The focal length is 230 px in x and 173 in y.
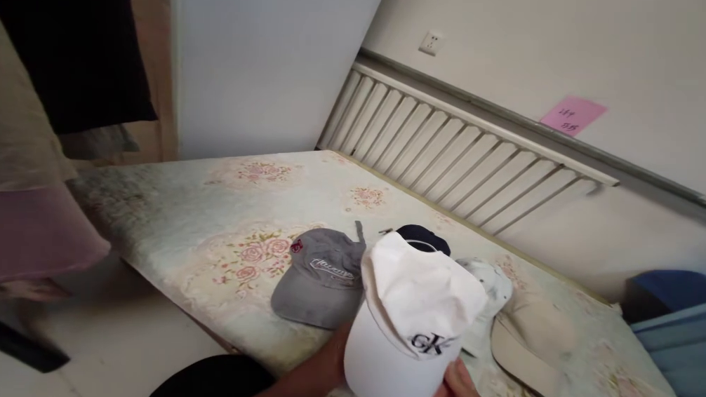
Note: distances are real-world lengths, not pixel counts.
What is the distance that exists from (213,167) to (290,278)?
1.627 ft

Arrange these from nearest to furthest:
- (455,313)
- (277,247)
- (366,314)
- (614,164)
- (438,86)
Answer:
(455,313)
(366,314)
(277,247)
(614,164)
(438,86)

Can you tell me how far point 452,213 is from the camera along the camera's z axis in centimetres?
104.5

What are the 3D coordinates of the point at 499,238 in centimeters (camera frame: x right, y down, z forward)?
(68.1, 24.9, 96.8)

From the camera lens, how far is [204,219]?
524 mm

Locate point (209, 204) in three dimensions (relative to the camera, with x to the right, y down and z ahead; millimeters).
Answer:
(-324, 18, 566)

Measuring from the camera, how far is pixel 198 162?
696 mm

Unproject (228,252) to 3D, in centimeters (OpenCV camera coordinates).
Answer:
(-23.7, 13.9, 47.2)

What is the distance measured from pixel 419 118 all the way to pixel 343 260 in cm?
86.5

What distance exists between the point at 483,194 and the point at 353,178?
585mm

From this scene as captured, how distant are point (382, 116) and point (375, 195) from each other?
1.807 ft

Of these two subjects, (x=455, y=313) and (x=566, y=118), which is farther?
(x=566, y=118)

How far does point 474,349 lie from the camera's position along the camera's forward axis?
1.360 feet

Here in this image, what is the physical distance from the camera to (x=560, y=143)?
716mm

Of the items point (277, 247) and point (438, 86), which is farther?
point (438, 86)

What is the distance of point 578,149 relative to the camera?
0.686 m

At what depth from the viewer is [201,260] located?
1.455 ft

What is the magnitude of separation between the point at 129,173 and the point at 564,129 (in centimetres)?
129.2

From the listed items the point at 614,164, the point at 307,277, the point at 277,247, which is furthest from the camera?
the point at 614,164

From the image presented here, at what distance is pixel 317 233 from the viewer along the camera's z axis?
0.554 m

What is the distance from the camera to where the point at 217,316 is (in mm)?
373

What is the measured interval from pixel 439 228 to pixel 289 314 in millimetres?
636
